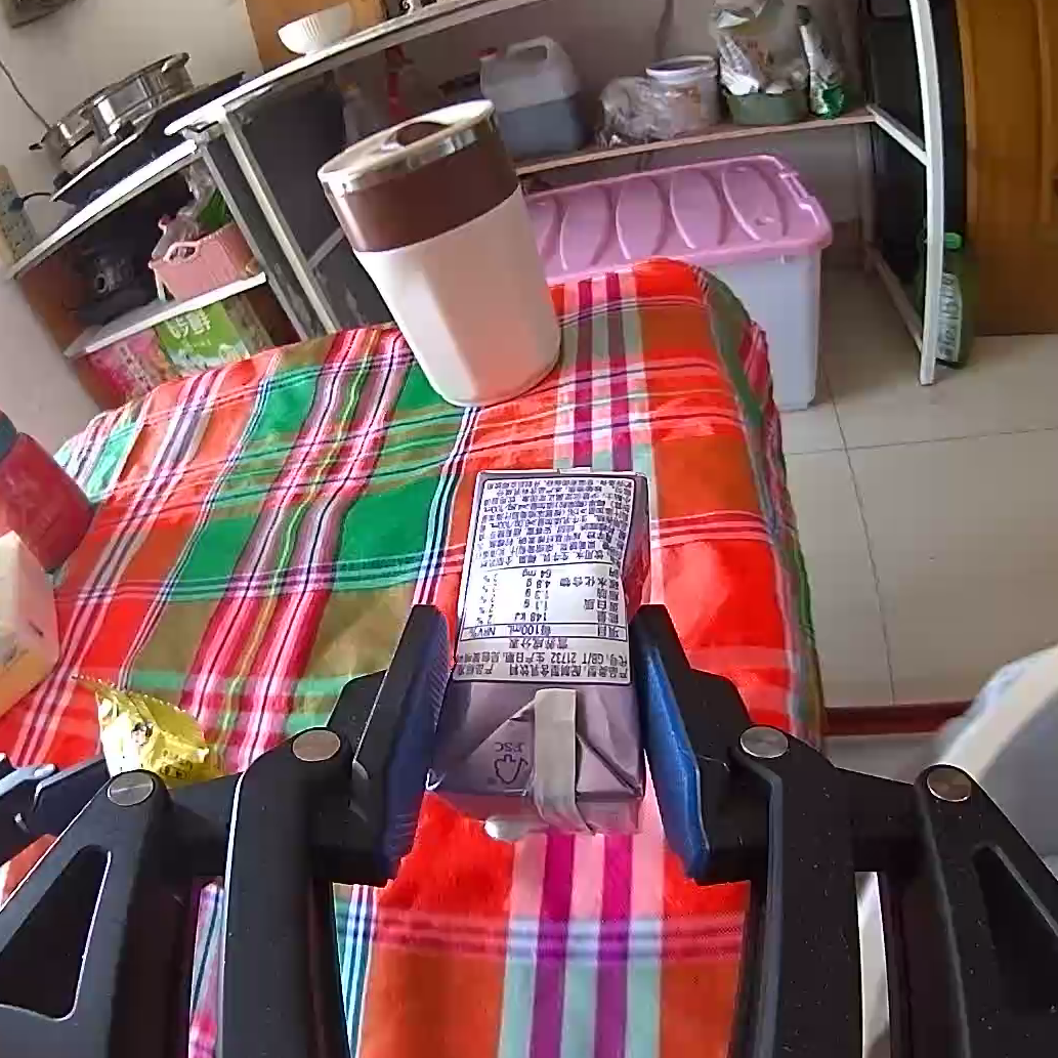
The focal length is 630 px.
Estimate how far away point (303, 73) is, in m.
0.772
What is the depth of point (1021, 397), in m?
0.823
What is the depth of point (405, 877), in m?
0.158
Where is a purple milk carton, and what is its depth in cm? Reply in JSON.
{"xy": [539, 716], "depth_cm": 9.8}
